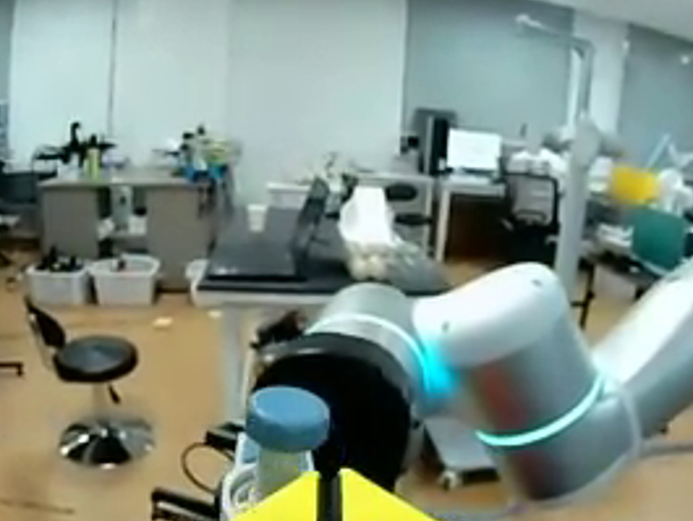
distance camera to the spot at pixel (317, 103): 477 cm.
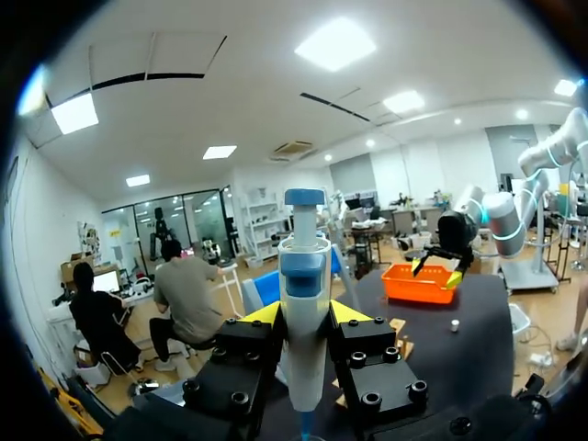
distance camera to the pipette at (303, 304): 8 cm.
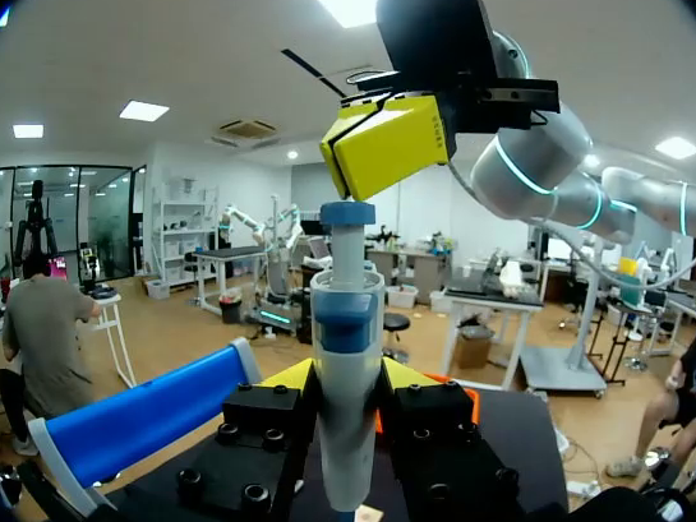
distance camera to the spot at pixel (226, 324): 277 cm.
